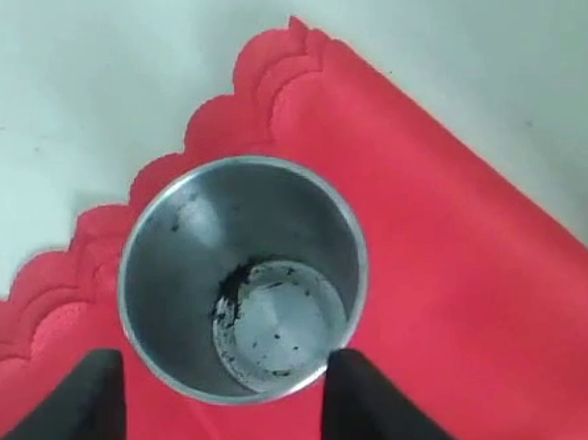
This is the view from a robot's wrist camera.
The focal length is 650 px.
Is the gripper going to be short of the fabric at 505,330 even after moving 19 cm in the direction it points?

no

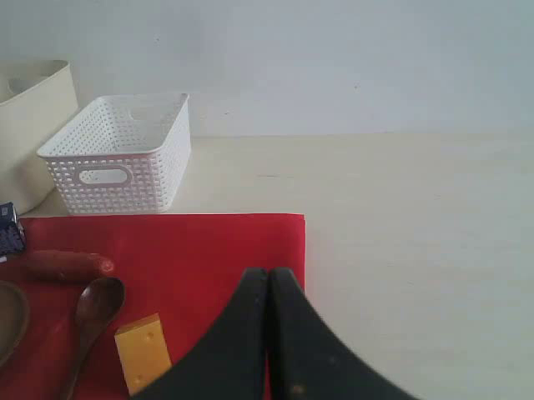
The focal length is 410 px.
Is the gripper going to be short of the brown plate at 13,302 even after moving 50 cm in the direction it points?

no

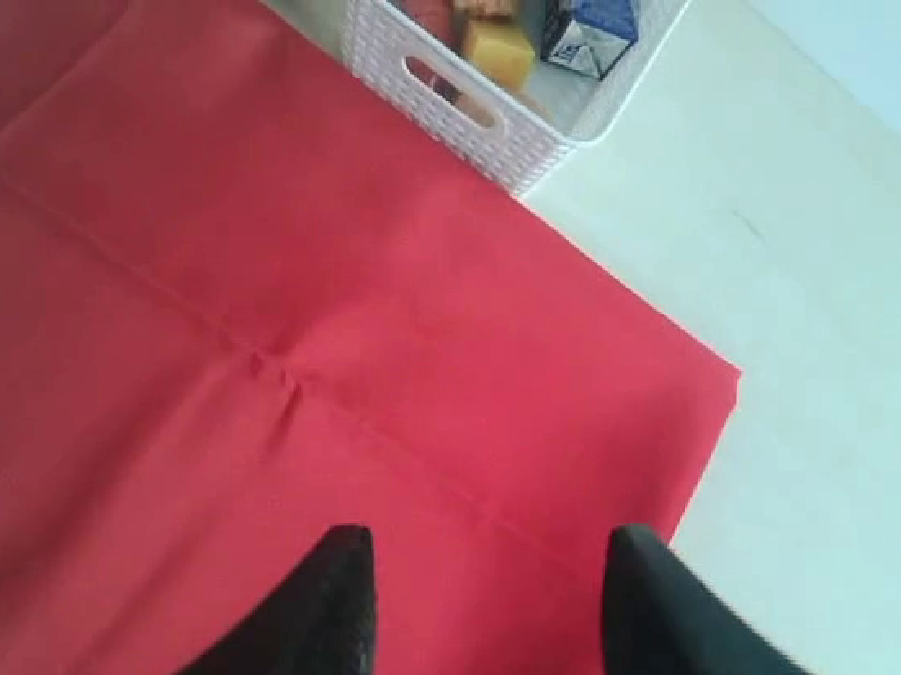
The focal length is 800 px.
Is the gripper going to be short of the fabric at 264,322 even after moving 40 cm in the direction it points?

no

